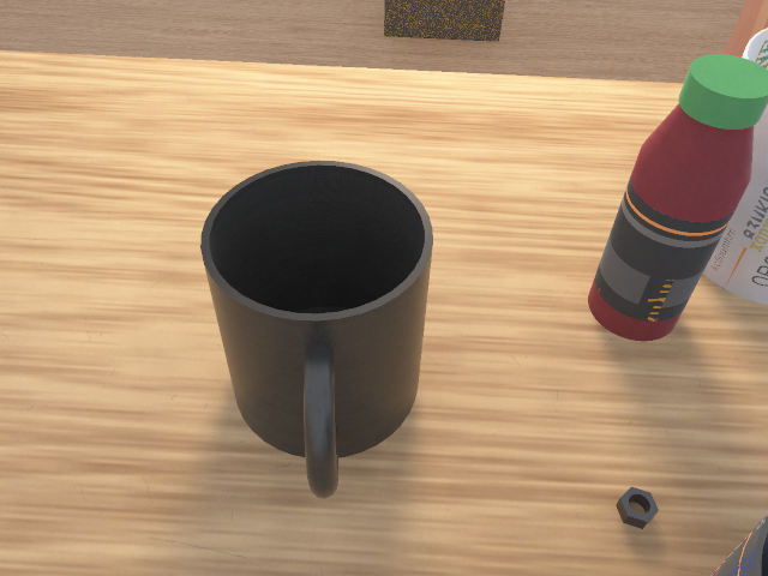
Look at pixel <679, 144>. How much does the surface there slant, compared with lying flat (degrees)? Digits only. 71
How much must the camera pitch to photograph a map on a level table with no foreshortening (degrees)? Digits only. 42
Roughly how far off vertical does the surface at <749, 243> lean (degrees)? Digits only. 3
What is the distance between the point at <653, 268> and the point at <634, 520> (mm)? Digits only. 105
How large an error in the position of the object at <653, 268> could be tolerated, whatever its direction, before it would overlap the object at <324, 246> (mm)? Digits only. 93
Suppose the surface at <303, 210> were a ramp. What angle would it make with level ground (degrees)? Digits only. 90
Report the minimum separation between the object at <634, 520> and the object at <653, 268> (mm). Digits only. 82
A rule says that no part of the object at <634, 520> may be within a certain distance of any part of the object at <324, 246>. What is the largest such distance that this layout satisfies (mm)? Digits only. 91
